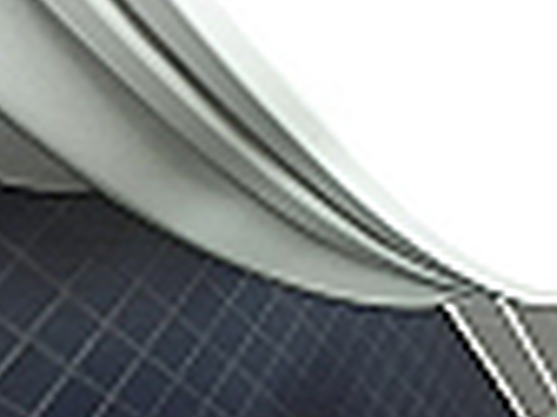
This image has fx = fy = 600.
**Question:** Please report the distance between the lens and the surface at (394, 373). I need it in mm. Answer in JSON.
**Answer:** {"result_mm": 919}

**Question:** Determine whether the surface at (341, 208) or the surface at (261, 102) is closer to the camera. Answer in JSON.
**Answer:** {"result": "surface at (261, 102)"}

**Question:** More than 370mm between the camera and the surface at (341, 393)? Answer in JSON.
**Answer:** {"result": true}

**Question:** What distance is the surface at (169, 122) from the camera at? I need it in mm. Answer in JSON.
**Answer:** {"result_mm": 151}

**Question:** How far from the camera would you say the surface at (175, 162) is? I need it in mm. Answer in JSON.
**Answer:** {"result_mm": 179}

